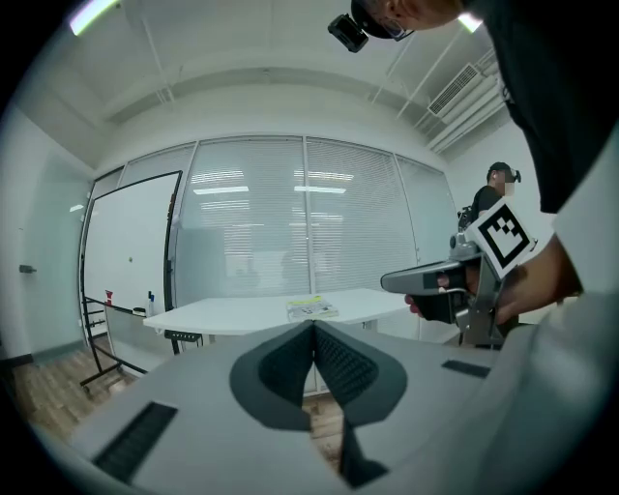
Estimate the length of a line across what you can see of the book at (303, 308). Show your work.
Physical size ≈ 20.4 cm
Edges: (286, 309), (334, 307)
Size in the image = sqrt((334 - 286)^2 + (309 - 307)^2) = 48 px
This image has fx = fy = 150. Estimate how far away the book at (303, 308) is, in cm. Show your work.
Depth = focal length * physical size / size in the image = 150 * 20.4 / 48 = 63.8 cm
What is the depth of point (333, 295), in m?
0.949
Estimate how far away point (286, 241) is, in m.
1.100
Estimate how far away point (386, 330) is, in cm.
118.3
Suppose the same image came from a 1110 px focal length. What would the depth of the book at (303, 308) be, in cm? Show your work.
Depth = focal length * physical size / size in the image = 1110 * 20.4 / 48 = 471.8 cm
